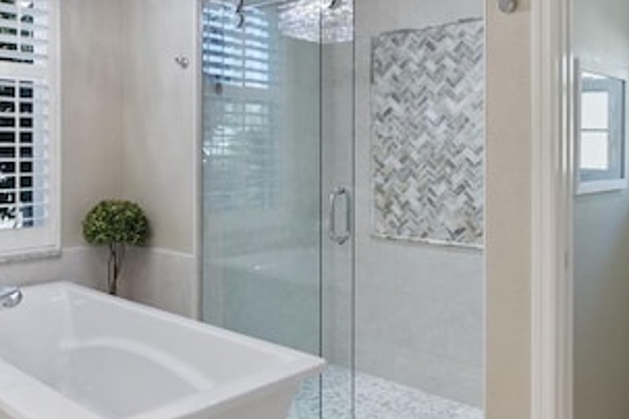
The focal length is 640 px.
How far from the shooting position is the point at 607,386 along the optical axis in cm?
312

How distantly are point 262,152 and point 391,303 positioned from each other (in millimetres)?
1340

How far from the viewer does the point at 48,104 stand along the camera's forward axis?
3.38 m

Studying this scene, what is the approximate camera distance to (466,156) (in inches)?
146

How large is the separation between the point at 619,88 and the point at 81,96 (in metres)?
2.74

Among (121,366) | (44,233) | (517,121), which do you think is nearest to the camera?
(517,121)

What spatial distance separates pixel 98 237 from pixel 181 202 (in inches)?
20.3

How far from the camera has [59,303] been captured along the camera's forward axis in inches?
125

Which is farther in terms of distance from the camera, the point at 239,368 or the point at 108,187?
the point at 108,187

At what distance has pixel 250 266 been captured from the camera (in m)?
3.39

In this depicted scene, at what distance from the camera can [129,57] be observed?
3705 millimetres

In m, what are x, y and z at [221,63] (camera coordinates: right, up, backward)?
(-0.51, 0.79, -3.35)

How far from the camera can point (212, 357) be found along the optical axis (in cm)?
259

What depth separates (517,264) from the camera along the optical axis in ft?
7.73

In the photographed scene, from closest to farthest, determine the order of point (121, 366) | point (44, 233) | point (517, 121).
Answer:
point (517, 121), point (121, 366), point (44, 233)

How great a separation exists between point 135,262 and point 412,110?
1.88 meters

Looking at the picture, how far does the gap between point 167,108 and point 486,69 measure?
183 cm

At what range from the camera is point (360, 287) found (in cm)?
419

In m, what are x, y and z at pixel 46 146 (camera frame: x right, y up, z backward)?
(-1.53, 0.36, -3.40)

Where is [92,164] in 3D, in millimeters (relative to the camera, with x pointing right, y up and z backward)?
(-1333, 267, -3630)

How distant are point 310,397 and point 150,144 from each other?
5.42 feet

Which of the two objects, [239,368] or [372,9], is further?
[372,9]
